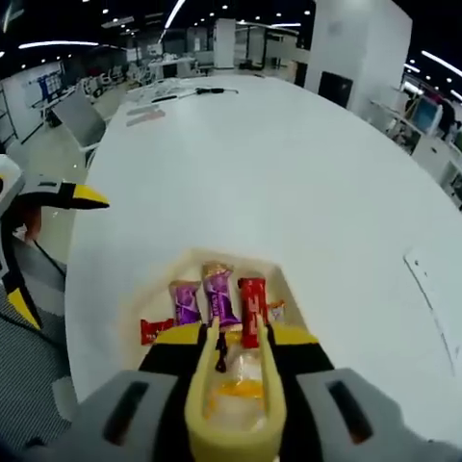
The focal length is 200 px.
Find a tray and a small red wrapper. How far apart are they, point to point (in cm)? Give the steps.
Tray: at (150, 303), depth ≈ 22.6 cm
Small red wrapper: at (251, 286), depth ≈ 23.1 cm
Difference across the image ≈ 12.7 cm
Depth difference = 23.1 - 22.6 = 0.5 cm
Distance = √(difference across the image² + depth difference²) = √(12.7² + 0.5²) = 12.7 cm
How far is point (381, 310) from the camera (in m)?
0.23
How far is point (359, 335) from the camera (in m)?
0.21
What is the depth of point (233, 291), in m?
0.24
